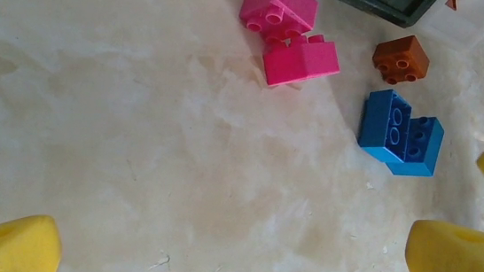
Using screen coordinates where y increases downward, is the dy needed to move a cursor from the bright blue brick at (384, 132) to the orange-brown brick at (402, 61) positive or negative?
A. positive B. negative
B
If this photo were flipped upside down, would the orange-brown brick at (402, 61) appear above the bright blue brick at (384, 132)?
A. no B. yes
A
